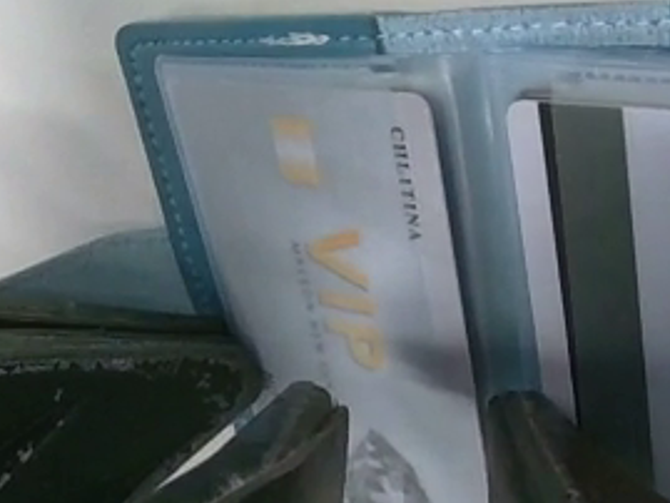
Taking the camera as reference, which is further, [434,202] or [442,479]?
[442,479]

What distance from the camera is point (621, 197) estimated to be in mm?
127

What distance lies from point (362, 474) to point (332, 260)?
0.145 ft

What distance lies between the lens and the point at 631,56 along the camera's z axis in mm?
121

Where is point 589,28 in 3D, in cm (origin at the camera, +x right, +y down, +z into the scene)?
(3.3, -2.9, 12.5)

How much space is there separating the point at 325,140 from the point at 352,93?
1.0 cm

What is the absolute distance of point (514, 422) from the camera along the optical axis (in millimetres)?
121

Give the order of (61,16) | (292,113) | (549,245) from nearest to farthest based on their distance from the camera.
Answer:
(549,245) < (292,113) < (61,16)

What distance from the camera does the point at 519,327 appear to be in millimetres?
146

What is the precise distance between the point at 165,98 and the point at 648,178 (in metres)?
0.092

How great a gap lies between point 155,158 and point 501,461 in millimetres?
91

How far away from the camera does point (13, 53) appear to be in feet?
0.692

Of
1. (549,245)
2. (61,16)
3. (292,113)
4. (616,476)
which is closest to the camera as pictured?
(616,476)

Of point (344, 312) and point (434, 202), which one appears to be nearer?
point (434, 202)

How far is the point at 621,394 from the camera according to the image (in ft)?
0.455

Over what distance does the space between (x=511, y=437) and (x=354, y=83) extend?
0.194 ft

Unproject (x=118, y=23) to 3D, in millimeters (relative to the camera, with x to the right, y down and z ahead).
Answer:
(-39, -42, 186)

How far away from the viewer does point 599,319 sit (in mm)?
136

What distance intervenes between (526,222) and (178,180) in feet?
0.241

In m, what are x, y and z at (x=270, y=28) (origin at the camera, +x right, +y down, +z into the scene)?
(-0.010, -0.036, 0.160)

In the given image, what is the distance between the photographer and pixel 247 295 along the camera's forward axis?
0.603ft

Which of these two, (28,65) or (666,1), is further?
(28,65)

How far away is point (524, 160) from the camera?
135 mm
